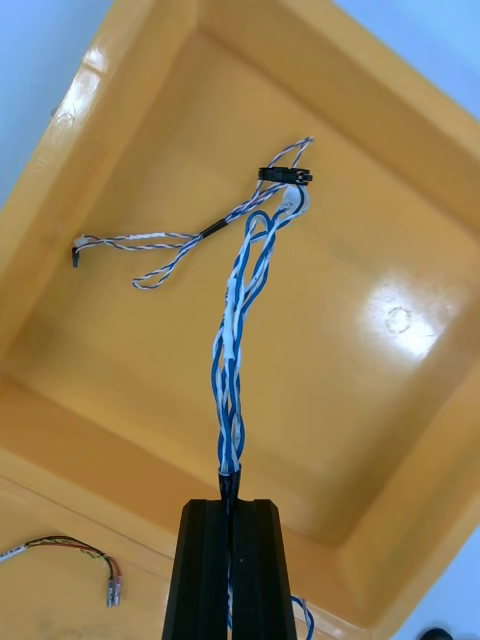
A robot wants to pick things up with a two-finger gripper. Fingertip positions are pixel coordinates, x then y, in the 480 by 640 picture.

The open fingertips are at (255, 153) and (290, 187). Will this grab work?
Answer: No

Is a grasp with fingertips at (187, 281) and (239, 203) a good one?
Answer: No

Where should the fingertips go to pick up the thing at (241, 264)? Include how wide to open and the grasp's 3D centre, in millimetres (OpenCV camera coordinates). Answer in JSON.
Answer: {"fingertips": [[219, 244], [256, 273]], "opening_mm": 28, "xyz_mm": [4, -36, 234]}

